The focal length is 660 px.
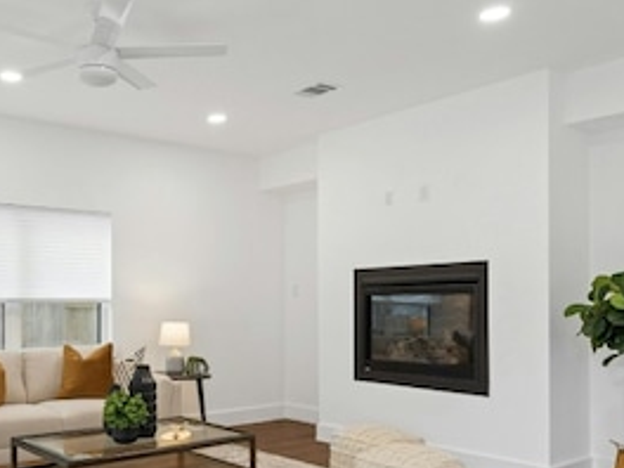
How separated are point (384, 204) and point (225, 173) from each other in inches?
74.3

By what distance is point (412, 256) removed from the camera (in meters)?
5.90

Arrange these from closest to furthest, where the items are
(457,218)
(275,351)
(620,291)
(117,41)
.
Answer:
(117,41) → (620,291) → (457,218) → (275,351)

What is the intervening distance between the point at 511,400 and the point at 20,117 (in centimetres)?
448

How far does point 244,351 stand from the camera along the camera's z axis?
714 cm

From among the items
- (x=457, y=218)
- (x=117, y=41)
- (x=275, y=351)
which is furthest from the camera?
(x=275, y=351)

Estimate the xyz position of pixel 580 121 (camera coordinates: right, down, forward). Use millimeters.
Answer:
(1762, -737, 5401)

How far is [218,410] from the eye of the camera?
6790 millimetres

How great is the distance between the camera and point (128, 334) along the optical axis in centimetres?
610

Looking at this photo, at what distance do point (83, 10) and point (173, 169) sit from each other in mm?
3158

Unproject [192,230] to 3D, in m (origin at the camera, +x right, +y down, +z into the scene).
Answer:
(-1.24, -0.04, 6.81)

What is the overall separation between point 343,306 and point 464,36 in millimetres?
2589

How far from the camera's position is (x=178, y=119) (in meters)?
5.84

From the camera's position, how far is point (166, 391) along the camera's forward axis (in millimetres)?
5254

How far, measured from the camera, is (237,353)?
7.06m

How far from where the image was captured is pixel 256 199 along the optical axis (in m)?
7.52

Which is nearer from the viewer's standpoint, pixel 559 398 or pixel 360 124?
pixel 559 398

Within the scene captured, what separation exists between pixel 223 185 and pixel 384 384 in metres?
2.68

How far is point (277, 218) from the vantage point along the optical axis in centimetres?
774

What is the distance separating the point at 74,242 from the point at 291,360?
9.52ft

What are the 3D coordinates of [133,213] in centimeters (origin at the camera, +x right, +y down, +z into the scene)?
(-173, -20, 629)

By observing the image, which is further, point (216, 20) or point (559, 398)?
point (559, 398)
